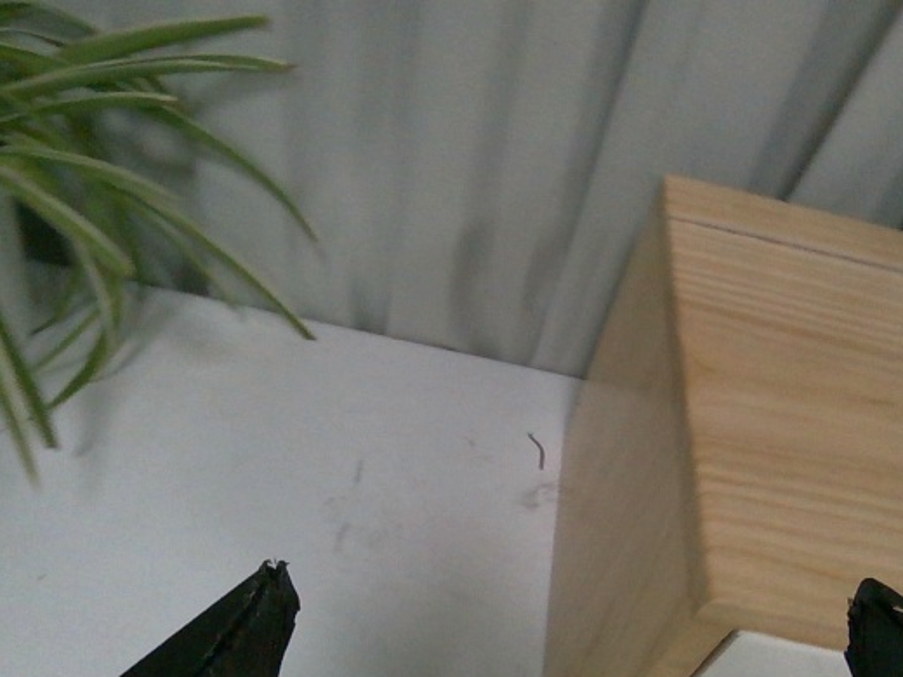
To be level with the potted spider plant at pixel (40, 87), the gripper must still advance 35.6 cm.
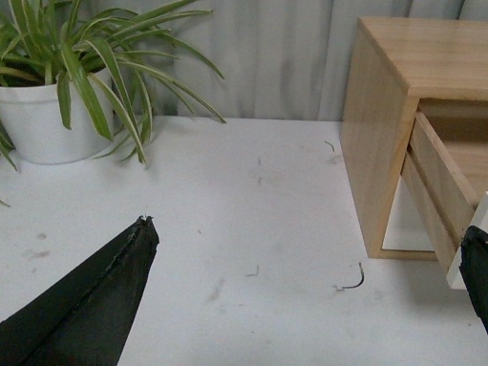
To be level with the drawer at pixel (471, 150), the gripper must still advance 25.7 cm.
